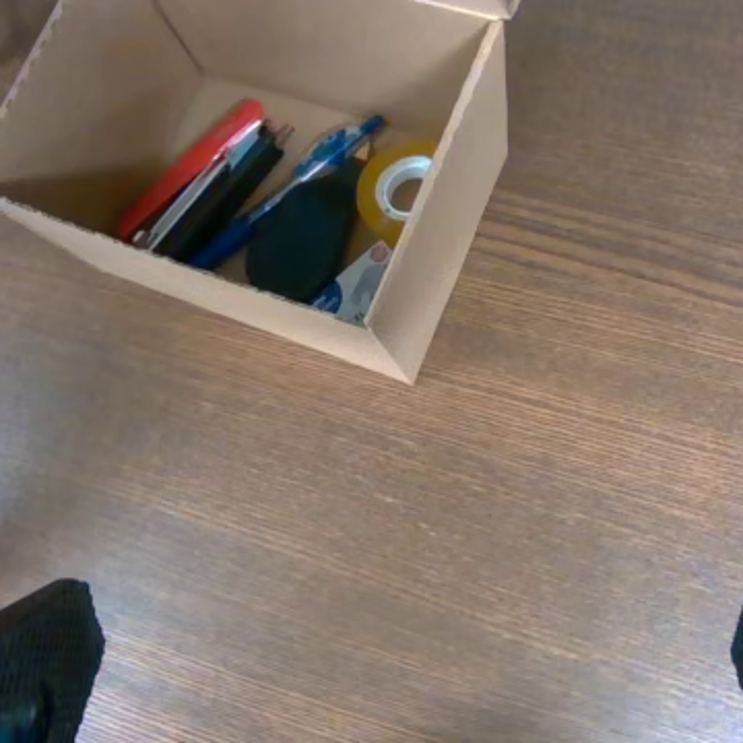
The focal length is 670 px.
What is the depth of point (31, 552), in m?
0.347
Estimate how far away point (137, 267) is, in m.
0.300
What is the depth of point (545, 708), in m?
0.295
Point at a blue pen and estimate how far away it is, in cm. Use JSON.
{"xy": [331, 153], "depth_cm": 35.5}
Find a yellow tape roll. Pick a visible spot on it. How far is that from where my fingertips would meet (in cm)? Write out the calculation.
Where the fingertips would meet: at (417, 615), depth ≈ 9.5 cm
Yellow tape roll: at (399, 166), depth ≈ 34.0 cm
Forward = object depth - fingertip depth = 34.0 - 9.5 = 24.5 cm
Right of the fingertips ≈ -1.0 cm
Down from the fingertips ≈ -13.8 cm
Straight-line distance = sqrt(forward^2 + right^2 + down^2) = sqrt(24.5^2 + (-1.0)^2 + (-13.8)^2) = 28.1 cm
